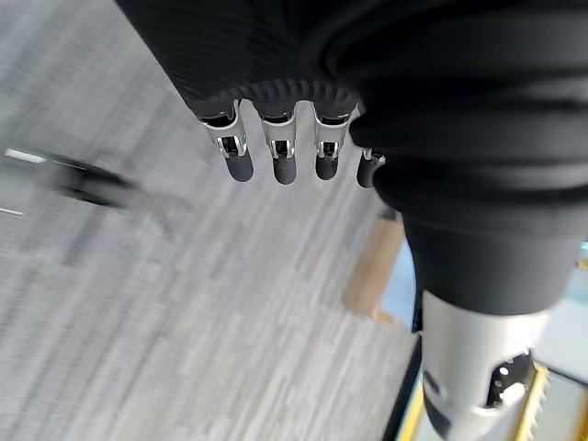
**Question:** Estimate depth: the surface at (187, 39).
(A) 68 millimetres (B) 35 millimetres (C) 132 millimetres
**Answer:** (A)

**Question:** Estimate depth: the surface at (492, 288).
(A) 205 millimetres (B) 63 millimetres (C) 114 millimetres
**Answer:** (B)

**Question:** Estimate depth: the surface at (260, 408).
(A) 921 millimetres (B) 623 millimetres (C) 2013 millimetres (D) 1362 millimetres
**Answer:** (A)

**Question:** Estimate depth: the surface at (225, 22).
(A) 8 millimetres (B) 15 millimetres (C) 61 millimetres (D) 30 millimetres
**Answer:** (C)

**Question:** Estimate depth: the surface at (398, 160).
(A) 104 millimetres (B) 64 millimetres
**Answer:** (B)

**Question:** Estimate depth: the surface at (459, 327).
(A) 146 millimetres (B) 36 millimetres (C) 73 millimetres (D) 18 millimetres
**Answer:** (C)

